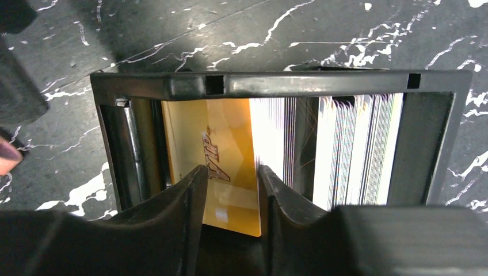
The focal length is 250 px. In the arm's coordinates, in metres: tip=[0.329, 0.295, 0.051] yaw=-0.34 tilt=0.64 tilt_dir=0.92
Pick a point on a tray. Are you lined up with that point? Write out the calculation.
Tray: pixel (287, 84)
Spot straight below the gripper: (231, 170)
Offset right in the picture: about 0.013 m
Offset up in the picture: about 0.051 m
Picture right, in the arm's axes = (cos(yaw), sin(yaw)) = (cos(-0.34), sin(-0.34)) = (0.943, -0.333)
Picture up, in the arm's axes = (-sin(yaw), cos(yaw)) = (0.333, 0.943)
Move = offset right * picture right + offset up * picture up = 0.013 * (0.943, -0.333) + 0.051 * (0.333, 0.943) = (0.029, 0.044) m
Goal = tip + move = (0.329, 0.295) + (0.029, 0.044) = (0.358, 0.339) m
Length of the move = sqrt(0.029^2 + 0.044^2) = 0.053 m
Lined up (within 0.02 m)? 0.053 >= 0.02, so no
